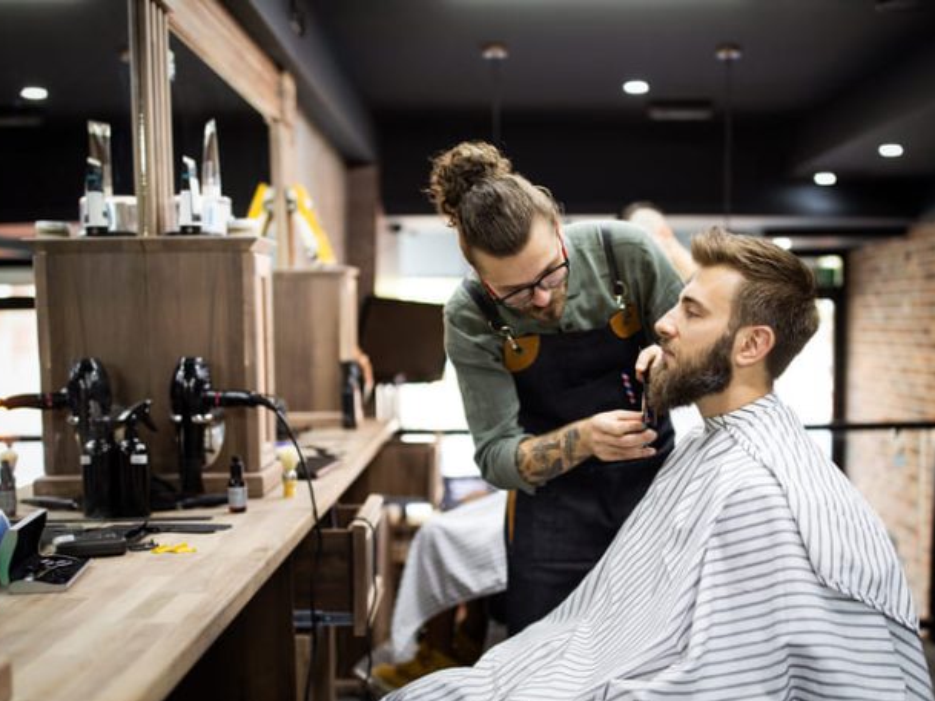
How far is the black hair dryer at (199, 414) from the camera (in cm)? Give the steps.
Opposite edges: (247, 391), (184, 496)
True size across the line of sight ≈ 26.3 cm
Size in the image = √((247 - 184)² + (496 - 391)²) = 122 px
Focal length ≈ 860 px
Distance from the camera = focal length × true size / size in the image = 860 × 26.3 / 122 = 185.4 cm
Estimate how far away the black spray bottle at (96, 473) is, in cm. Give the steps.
Opposite edges: (99, 417), (98, 518)
True size across the line of sight ≈ 19.4 cm
Size in the image = √((99 - 98)² + (518 - 417)²) = 101 px
Distance from the camera = focal length × true size / size in the image = 860 × 19.4 / 101 = 165.2 cm
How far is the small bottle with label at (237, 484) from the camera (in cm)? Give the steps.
Opposite edges: (237, 455), (237, 513)
True size across the line of sight ≈ 11.9 cm
Size in the image = 513 - 455 = 58 px
Distance from the camera = focal length × true size / size in the image = 860 × 11.9 / 58 = 176.4 cm
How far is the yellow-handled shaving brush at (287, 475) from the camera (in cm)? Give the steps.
Opposite edges: (288, 445), (288, 498)
True size across the line of sight ≈ 12.4 cm
Size in the image = 498 - 445 = 53 px
Distance from the camera = focal length × true size / size in the image = 860 × 12.4 / 53 = 201.2 cm
